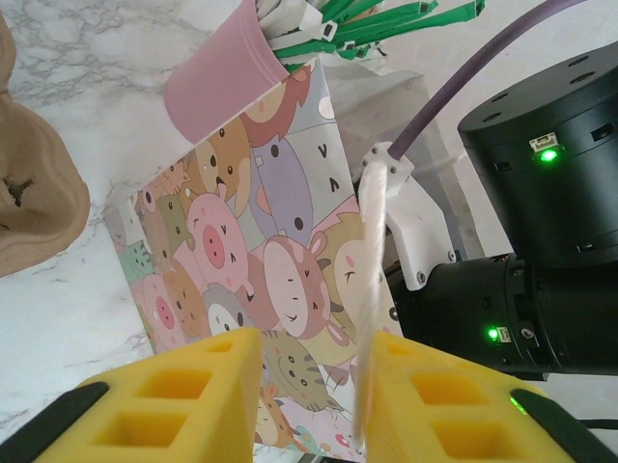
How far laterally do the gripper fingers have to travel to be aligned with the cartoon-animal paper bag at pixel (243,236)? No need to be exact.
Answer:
About 0.04 metres to the left.
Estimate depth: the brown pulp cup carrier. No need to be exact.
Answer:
Roughly 0.26 metres.
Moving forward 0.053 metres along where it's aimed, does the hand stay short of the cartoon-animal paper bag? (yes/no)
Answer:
yes
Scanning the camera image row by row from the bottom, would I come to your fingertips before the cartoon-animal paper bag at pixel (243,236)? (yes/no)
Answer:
Yes.
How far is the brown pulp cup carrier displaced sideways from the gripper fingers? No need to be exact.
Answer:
Close to 0.18 metres to the left.
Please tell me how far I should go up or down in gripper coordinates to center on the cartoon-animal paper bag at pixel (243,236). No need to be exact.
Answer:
Go 0.03 metres down.
